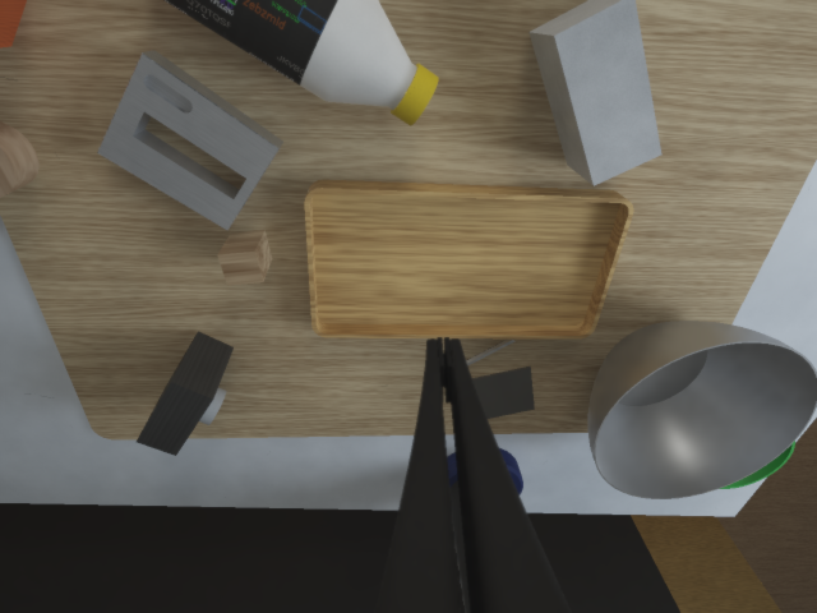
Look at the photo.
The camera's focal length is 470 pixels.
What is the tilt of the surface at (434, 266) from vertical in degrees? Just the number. 90
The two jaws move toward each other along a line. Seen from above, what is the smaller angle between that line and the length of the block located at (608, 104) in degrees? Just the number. 65
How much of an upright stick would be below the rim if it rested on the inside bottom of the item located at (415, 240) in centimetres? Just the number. 1.4
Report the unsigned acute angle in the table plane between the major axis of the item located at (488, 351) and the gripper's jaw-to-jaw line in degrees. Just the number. 32
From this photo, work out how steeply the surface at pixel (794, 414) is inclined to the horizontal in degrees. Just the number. 80
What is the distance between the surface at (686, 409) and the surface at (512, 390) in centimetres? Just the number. 16.8
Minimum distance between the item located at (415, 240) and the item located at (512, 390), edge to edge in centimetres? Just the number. 4.3
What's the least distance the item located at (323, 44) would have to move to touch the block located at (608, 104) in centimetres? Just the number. 6.1
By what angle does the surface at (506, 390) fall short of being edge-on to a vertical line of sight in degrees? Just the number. 90
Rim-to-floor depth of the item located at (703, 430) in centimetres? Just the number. 7.6
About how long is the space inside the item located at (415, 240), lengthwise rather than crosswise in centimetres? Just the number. 21.9
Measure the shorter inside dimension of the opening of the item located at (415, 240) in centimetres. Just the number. 11.2
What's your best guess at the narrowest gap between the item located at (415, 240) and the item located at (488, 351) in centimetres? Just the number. 0.9
